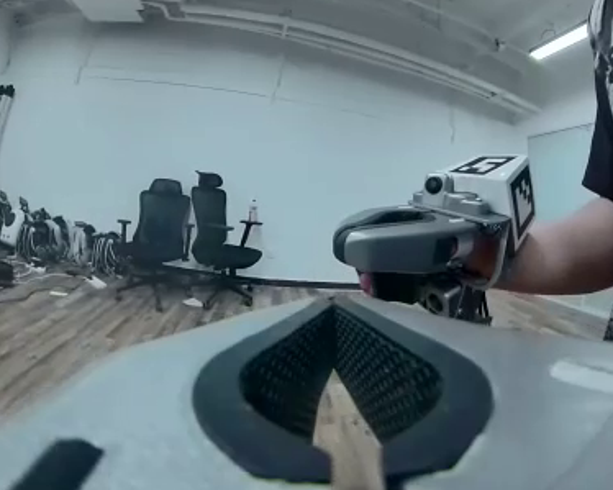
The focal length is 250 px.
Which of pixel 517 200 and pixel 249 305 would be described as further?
pixel 249 305

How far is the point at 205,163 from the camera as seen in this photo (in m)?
2.569

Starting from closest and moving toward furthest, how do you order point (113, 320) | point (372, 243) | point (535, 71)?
point (372, 243), point (113, 320), point (535, 71)

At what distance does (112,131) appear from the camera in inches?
91.74

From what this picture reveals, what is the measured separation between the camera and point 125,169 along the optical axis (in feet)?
8.011

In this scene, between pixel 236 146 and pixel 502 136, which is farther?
pixel 502 136

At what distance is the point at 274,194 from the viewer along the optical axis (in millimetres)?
2744

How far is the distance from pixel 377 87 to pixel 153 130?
111.73 inches

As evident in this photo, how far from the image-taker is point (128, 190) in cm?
249.3

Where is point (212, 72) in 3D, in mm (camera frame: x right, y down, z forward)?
(-1170, -1959, 2367)

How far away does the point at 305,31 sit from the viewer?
1958 millimetres

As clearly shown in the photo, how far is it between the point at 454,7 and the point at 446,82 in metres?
1.108

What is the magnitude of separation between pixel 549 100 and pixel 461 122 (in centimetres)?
146.0

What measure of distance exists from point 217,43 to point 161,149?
1479 millimetres

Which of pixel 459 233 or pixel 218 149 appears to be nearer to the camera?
pixel 459 233

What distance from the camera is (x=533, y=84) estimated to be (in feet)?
7.713

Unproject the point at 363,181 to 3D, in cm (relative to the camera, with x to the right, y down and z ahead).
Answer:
(68.3, -75.6, 285.3)

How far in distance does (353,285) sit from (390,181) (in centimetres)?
138.7

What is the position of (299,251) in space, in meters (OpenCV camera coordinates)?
(-0.085, 0.079, 2.914)

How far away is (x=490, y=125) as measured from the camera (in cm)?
294.7

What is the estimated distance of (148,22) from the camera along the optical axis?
6.794 ft

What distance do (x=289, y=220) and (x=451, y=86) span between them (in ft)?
8.802

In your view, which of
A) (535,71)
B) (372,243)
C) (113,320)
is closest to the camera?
(372,243)
